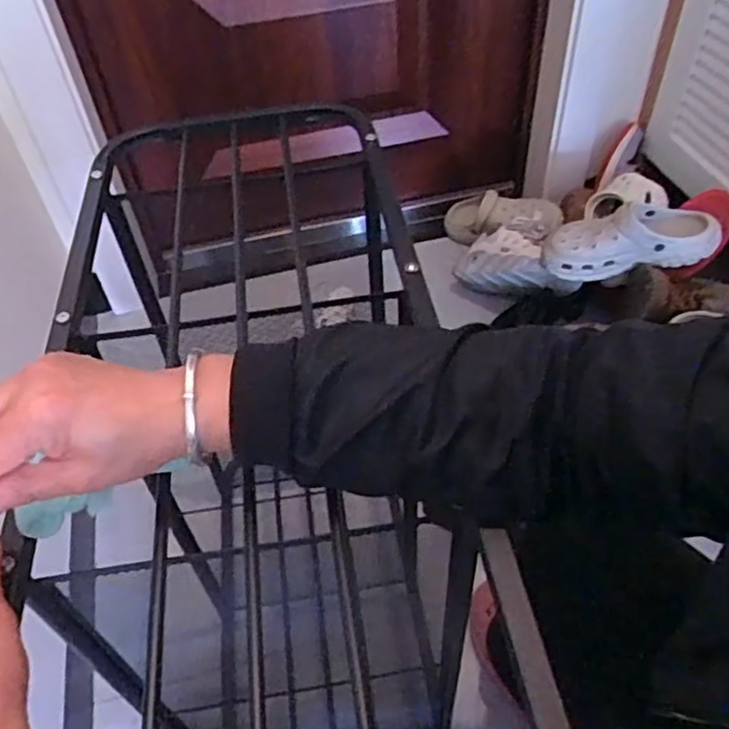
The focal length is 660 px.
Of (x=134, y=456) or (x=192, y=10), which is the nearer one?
(x=134, y=456)

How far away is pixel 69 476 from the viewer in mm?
326

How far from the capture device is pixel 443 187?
4.842 ft

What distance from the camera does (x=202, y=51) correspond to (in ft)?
3.87

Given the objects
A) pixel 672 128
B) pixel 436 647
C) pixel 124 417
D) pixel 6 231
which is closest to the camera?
pixel 124 417

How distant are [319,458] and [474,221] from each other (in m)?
1.12

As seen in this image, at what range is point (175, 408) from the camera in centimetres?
34.0

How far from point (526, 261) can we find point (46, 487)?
3.150 feet

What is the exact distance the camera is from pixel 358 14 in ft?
3.89

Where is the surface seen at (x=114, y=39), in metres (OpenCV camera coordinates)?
(-0.416, -0.541, 1.112)

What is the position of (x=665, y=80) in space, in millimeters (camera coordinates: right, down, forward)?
(541, -510, 1216)

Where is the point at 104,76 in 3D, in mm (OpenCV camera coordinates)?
(-442, -487, 1132)

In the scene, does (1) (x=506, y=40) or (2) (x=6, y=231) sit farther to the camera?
(1) (x=506, y=40)

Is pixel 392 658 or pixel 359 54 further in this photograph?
pixel 359 54

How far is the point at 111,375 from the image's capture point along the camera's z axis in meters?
0.34

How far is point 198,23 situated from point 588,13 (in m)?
0.73

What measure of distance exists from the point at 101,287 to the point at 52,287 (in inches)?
11.61

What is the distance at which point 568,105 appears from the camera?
1.37m

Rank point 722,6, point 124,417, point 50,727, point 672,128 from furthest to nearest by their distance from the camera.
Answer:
1. point 672,128
2. point 722,6
3. point 50,727
4. point 124,417

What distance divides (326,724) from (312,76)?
1.07 metres

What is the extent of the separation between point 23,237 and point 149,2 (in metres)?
0.45

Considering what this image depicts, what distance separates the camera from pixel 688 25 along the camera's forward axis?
114.8 centimetres

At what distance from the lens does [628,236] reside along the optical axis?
3.421ft
